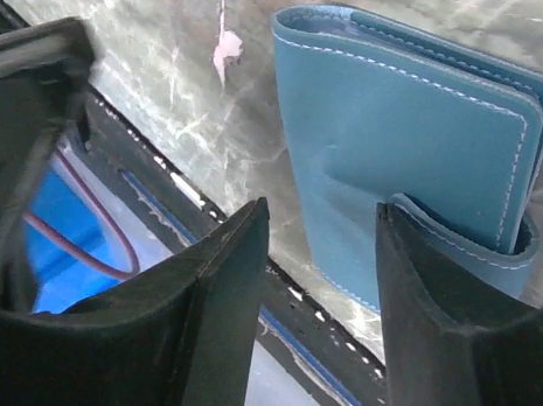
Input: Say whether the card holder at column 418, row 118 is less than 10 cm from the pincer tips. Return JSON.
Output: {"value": true}
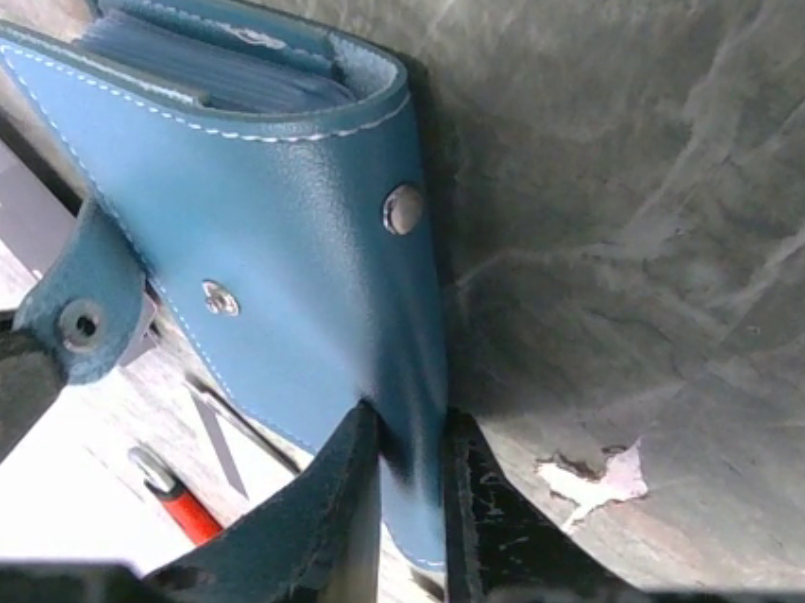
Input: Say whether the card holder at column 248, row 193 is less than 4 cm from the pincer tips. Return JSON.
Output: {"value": false}
